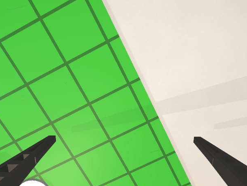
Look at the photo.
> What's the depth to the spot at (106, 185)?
Looks like 111 millimeters.
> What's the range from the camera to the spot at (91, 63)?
Somewhere near 93 millimeters.
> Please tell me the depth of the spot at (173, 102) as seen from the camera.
100 millimeters, roughly.
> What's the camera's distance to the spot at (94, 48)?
The spot at (94, 48) sits about 92 millimeters away.
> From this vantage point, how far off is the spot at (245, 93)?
Around 99 millimeters.
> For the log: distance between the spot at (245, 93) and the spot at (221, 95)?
About 17 millimeters.
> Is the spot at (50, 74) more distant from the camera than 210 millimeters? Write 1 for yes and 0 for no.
0
